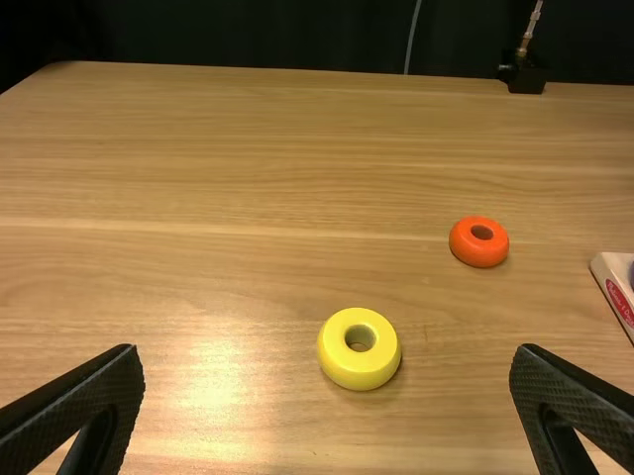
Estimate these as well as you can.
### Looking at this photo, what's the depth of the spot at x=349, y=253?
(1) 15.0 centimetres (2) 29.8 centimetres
2

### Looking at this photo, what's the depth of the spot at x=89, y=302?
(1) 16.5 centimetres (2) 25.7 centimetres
2

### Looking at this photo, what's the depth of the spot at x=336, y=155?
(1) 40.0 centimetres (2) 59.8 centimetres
1

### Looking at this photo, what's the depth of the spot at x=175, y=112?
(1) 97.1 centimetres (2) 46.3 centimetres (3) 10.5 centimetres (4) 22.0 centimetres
2

